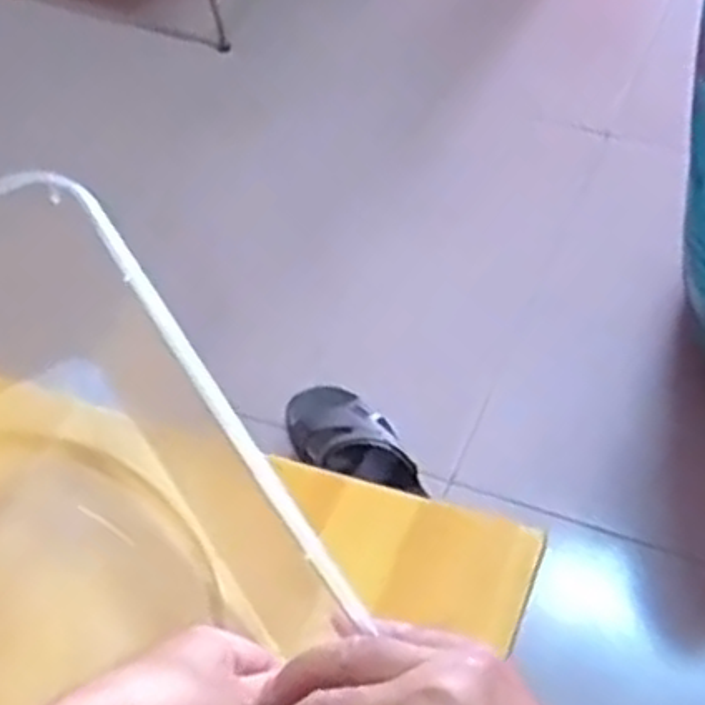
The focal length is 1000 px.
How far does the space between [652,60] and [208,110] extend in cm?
75.7

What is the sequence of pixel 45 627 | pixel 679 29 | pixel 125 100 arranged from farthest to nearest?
pixel 125 100 → pixel 679 29 → pixel 45 627

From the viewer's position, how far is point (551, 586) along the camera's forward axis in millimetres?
1083

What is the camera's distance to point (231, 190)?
71.23 inches

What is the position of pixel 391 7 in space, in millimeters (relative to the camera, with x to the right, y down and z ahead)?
(68, -532, 1595)

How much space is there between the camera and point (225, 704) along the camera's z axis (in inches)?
16.10

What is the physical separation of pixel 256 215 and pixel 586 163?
0.606 metres

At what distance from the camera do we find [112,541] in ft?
1.889

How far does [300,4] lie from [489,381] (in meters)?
0.706

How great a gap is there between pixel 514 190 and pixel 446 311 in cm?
26.6

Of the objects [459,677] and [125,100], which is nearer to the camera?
[459,677]

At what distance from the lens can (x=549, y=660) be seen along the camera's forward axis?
109.8 cm

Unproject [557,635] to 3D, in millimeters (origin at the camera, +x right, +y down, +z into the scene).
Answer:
(231, 319, 1089)

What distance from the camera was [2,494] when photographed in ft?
1.875

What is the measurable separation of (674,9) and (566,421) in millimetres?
770

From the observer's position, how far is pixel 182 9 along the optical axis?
1.661 m

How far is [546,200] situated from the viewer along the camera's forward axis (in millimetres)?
1609

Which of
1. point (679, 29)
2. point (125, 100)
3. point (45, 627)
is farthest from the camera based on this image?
point (125, 100)

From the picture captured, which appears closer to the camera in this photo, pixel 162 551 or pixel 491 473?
pixel 162 551

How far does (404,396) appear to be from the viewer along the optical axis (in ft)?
6.136

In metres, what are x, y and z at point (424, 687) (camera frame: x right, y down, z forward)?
(0.026, 0.121, 0.356)

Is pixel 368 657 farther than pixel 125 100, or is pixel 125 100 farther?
pixel 125 100

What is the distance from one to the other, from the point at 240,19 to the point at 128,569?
1.242 m
